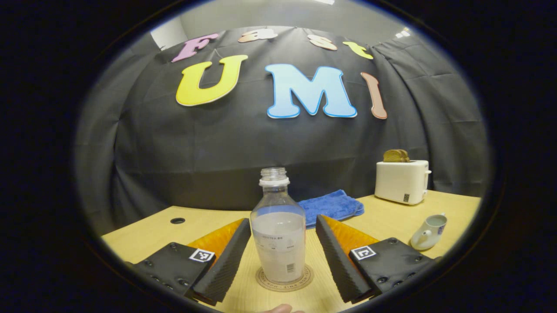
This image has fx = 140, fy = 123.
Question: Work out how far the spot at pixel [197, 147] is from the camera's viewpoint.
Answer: 47.9 cm

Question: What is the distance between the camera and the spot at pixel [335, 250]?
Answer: 7.3 cm

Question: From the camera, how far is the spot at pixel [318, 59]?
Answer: 50.1 cm

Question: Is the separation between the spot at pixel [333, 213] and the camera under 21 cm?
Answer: no

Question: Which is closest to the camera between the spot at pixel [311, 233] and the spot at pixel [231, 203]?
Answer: the spot at pixel [311, 233]

